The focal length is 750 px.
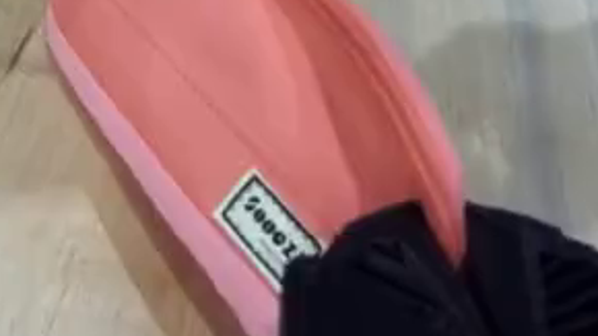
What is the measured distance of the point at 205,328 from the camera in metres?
0.26

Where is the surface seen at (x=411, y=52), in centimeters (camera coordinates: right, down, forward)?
(5.6, -5.8, 37.9)

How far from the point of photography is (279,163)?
20.4 cm

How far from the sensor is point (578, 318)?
15.5 cm

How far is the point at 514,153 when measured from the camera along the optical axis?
13.98 inches

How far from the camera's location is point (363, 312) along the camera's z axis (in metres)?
0.15

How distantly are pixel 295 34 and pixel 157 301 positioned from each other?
0.11 m

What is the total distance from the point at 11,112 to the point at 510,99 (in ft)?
0.77

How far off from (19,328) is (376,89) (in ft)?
0.46

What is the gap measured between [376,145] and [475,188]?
15.1 centimetres

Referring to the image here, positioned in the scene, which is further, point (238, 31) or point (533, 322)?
point (238, 31)

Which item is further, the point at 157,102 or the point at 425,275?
the point at 157,102

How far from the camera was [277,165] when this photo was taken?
20.5 centimetres

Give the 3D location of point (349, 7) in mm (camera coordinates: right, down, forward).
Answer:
(13, -43, 202)

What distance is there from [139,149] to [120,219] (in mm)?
61

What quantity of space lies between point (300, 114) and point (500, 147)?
17.7 centimetres

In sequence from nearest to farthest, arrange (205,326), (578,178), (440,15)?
(205,326)
(578,178)
(440,15)

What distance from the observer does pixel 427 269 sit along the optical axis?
0.17 m

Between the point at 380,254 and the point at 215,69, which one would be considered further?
the point at 215,69

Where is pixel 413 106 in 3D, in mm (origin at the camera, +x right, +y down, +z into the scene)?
(29, -16, 191)

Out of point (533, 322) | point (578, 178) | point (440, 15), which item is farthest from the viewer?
point (440, 15)

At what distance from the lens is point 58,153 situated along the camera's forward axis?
0.942 ft

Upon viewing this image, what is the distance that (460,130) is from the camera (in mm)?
354
